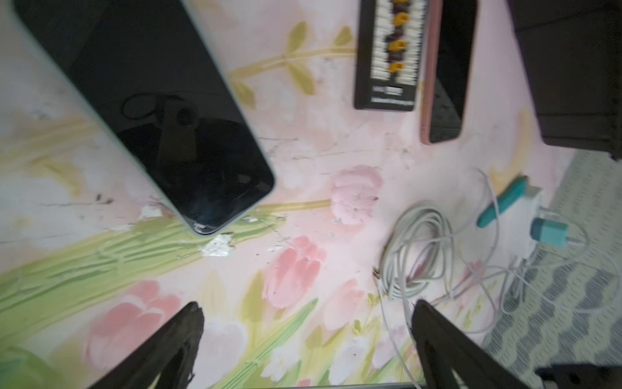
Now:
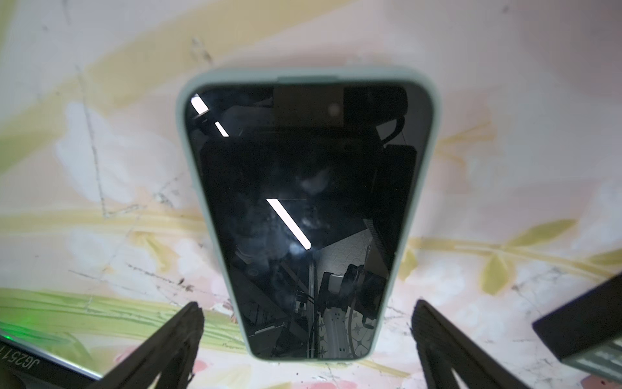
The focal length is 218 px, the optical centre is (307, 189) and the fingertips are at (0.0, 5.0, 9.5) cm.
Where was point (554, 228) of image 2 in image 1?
[299, 30]
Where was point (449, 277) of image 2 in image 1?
[280, 93]
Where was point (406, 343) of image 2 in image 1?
[303, 167]
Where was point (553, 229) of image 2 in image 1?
[299, 31]
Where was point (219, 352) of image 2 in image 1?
[179, 271]
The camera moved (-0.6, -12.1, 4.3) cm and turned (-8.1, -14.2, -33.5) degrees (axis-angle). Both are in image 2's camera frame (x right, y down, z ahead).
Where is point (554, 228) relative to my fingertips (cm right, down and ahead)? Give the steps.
In image 1: (299, 30)
Lens distortion: small, but non-square pixels can throw off triangulation
Estimated depth ~ 9.3 cm
Right of the camera ~ 10.5 cm
Down from the camera ~ 1.5 cm
From the fingertips = (right, down, depth) - fingertips = (10.5, 1.5, 9.3) - (0.0, 5.0, 9.5) = (10.5, -3.5, -0.2) cm
Would closing now pinch that exact spot? no
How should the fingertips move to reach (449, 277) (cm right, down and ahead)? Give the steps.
In image 1: (280, 93)
Lens distortion: small
Without the rotation = (280, 93) rotated by (8.1, 14.2, 33.5) degrees = (405, 69)
Shift in y = 69 - 277 = -208 px
Pixels from centre = 69 - 189 = -120 px
Depth = (focal length * move down - pixels from centre * move ahead) / shift = (218 * (-12.1) - (-120) * 4.3) / (-208) = (-2637.8 - (-516)) / (-208) = -2121.8 / (-208) = 10.2 cm
Right of the camera ~ 6.7 cm
Down from the camera ~ 3.9 cm
From the fingertips = (right, down, depth) - fingertips = (6.7, 3.9, 10.2) - (0.0, 5.0, 9.5) = (6.7, -1.1, 0.7) cm
Would closing now pinch that exact spot? no
